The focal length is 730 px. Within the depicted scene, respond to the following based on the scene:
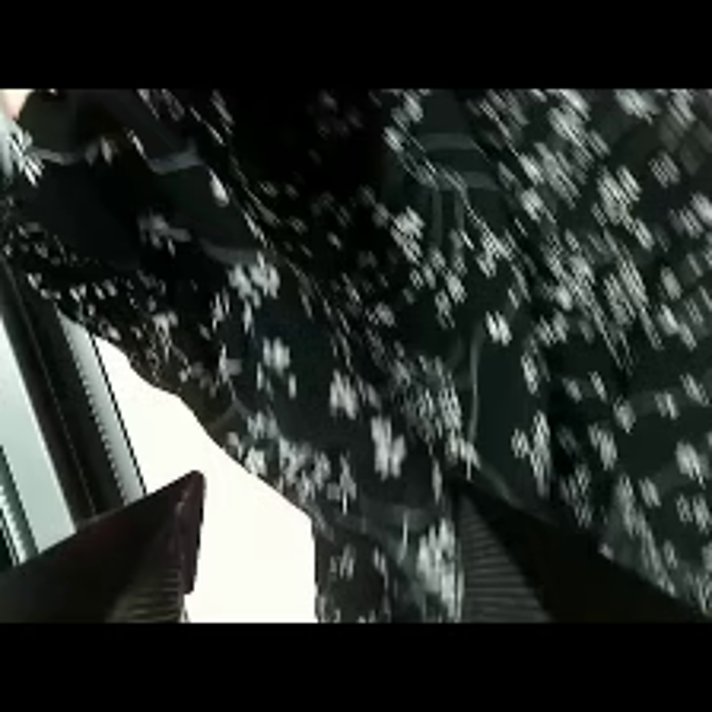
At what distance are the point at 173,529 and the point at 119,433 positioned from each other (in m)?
0.25

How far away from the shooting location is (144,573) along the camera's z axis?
5.51 inches

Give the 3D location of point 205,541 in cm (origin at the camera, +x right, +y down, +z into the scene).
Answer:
(-5.7, 7.9, 39.3)

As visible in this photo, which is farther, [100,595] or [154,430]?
[154,430]

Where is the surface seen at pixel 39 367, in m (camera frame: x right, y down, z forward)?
(-0.146, -0.016, 0.393)

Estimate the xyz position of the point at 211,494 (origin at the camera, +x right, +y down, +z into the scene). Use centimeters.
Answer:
(-5.3, 5.2, 38.8)

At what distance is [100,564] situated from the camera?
0.407 ft

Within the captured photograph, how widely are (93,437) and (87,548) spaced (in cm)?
27.5

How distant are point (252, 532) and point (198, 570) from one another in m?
0.04

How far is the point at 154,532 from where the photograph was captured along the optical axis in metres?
0.14

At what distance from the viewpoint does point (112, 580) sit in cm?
12.7

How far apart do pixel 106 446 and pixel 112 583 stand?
0.28 m

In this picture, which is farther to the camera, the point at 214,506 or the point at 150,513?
the point at 214,506

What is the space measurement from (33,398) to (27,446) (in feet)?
0.09

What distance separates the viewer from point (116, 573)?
0.13 meters

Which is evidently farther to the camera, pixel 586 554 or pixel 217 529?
pixel 217 529

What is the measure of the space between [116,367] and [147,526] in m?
0.26

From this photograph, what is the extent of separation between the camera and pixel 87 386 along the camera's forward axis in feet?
1.28

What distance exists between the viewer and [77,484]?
400 mm

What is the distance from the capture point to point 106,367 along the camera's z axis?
1.269ft

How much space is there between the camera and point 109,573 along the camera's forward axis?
0.12 m
